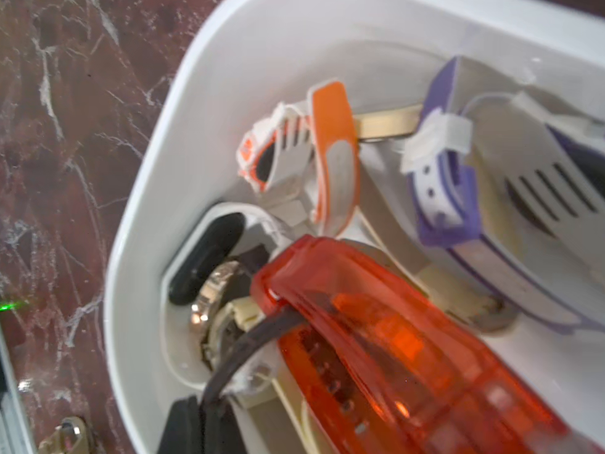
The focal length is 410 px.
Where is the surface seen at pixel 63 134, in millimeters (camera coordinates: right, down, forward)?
(-197, -71, 305)

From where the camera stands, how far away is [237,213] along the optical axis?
0.542ft

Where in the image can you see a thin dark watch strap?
(245, 342)

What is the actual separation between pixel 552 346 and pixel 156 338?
0.433 feet

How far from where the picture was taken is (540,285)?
0.109 metres

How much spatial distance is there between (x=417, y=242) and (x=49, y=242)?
308 mm

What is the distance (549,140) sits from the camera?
0.371ft

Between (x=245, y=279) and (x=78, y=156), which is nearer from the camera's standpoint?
(x=245, y=279)

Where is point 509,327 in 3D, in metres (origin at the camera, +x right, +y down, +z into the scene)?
(0.055, 0.025, 0.139)

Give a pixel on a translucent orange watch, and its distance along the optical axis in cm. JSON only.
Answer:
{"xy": [384, 332], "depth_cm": 9.3}

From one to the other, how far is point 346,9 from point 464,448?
0.304 ft

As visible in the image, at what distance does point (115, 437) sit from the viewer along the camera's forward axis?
0.912 ft

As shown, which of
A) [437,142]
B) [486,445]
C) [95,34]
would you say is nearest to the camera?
[486,445]

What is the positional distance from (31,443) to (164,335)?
31.2 cm

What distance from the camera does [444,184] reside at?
4.21 inches

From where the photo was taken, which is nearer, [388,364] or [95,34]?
[388,364]

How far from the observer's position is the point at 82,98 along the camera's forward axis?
11.20 inches

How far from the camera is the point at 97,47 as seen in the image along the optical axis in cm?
27.0

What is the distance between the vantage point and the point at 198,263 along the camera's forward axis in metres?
0.167
